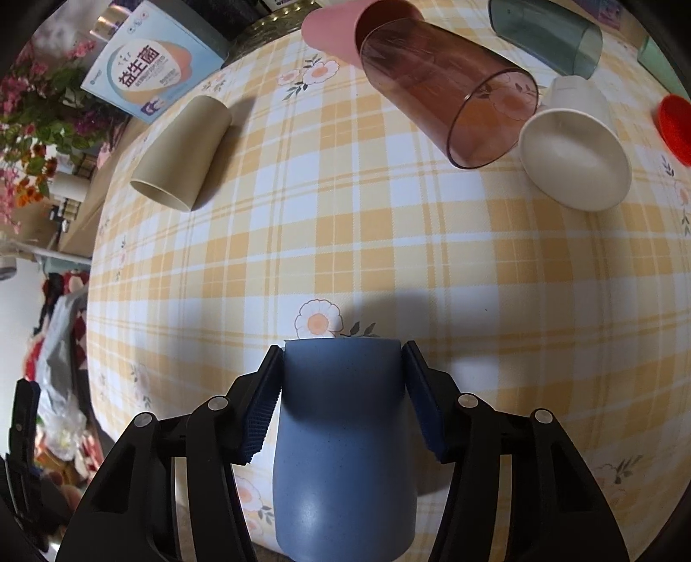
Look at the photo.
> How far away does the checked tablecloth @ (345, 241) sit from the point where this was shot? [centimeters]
Roughly 15.7 centimeters.
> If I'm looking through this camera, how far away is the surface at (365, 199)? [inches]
Roughly 6.1 inches.
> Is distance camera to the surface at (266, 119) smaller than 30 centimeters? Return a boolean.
True
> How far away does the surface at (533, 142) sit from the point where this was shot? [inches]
Roughly 3.7 inches.
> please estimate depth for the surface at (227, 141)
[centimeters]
Roughly 22.1 centimeters.
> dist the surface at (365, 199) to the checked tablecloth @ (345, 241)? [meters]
Roughly 0.029 meters.
